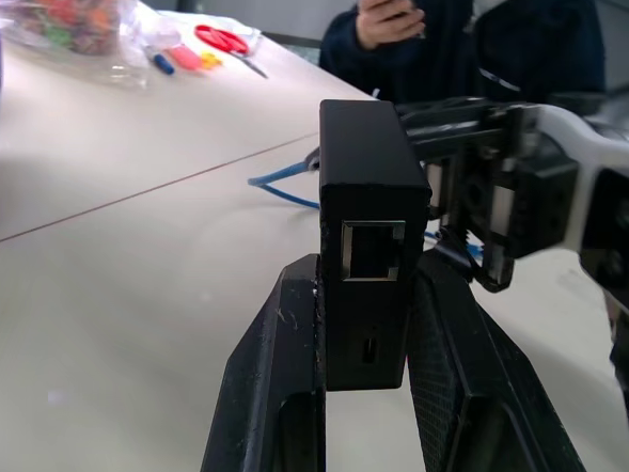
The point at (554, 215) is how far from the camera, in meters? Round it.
0.14 m
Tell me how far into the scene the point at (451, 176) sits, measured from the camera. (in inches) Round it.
6 in
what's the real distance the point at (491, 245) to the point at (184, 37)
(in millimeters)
532 mm
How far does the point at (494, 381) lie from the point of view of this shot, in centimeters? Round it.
6 cm
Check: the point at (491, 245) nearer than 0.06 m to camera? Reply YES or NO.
NO
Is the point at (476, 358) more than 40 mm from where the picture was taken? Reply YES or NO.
YES
